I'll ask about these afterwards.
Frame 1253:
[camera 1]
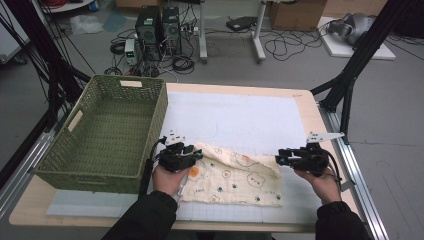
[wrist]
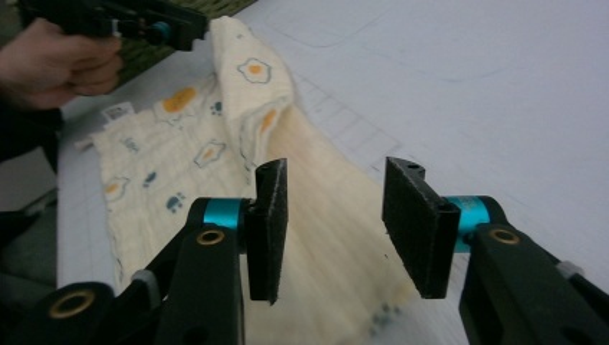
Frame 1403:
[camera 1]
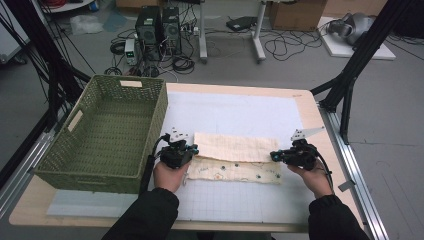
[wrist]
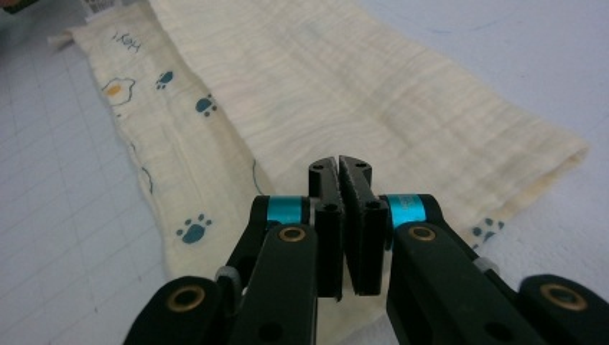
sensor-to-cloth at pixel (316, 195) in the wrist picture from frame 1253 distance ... 19.3 cm.
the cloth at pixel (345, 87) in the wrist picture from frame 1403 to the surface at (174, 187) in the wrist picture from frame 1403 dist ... 10.8 cm.
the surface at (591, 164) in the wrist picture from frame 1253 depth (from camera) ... 15.1 cm.
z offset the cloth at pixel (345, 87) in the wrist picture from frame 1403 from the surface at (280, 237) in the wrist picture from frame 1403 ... 10.4 cm.
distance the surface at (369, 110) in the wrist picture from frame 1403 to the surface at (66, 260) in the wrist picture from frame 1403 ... 17.6 cm.
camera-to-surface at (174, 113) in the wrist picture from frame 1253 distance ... 30.8 cm.
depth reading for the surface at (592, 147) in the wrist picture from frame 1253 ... 15.6 cm.
